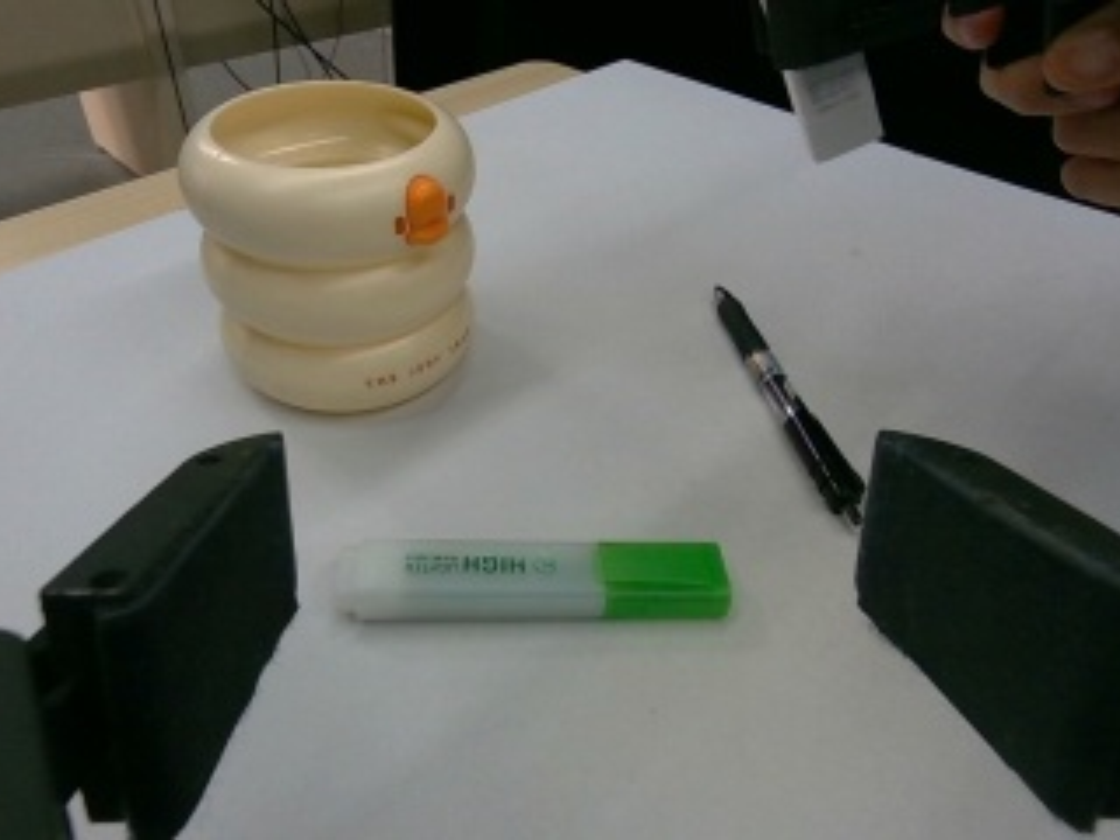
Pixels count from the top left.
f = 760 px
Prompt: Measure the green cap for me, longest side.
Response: approximately 4 cm

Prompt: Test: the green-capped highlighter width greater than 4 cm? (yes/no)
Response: no

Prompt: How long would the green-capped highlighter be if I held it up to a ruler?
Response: approximately 12 cm

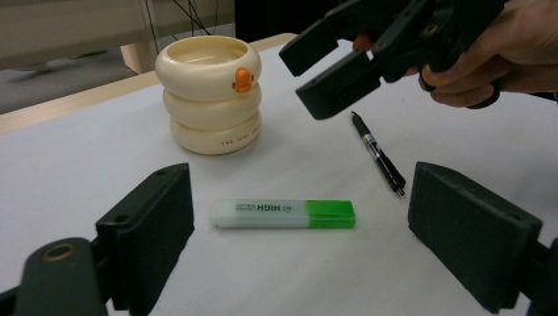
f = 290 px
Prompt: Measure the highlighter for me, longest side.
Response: approximately 12 cm

